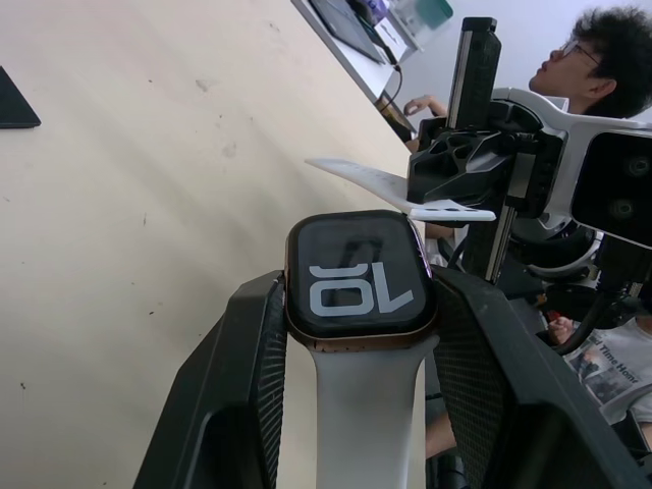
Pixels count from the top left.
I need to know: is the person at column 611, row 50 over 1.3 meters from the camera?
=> no
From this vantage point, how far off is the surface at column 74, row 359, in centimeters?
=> I'd say 12.5 centimeters.
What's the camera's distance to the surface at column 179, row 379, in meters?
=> Roughly 0.064 meters from the viewpoint.
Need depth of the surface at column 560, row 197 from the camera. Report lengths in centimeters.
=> The surface at column 560, row 197 sits about 16.2 centimeters away.
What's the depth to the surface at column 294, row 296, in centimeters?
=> Close to 9.1 centimeters.
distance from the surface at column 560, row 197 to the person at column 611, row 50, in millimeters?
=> Somewhere around 1004 millimeters.
